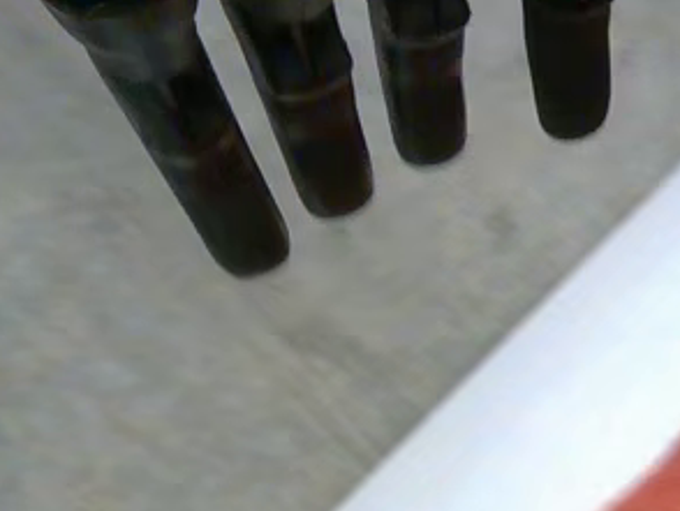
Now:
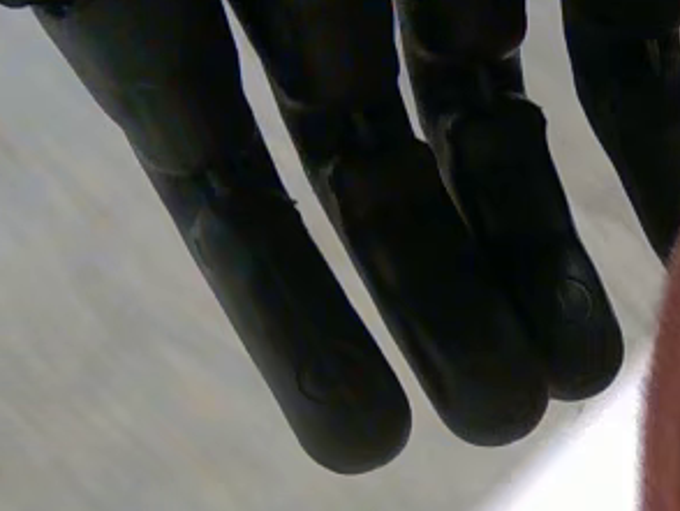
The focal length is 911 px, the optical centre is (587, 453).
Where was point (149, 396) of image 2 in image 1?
out of view
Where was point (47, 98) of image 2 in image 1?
out of view
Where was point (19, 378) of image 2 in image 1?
out of view
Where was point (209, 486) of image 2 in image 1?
out of view
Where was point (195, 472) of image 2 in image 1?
out of view
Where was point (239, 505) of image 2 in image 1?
out of view
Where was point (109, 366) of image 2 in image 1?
out of view
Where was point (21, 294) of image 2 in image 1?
out of view
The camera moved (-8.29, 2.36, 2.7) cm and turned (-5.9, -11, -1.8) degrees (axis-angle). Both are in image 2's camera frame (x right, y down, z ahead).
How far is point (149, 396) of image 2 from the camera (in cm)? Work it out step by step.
Match in image 1: out of view, so can't triangulate
Estimated depth ≈ 58.8 cm
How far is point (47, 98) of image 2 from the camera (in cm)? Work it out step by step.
Match in image 1: out of view, so can't triangulate
Estimated depth ≈ 54.3 cm
